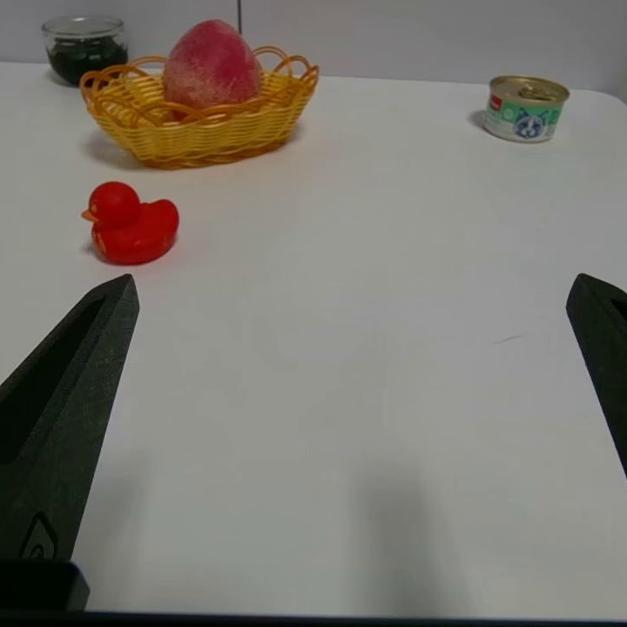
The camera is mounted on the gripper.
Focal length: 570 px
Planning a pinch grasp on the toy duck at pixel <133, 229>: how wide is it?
2.0 inches, roughly.

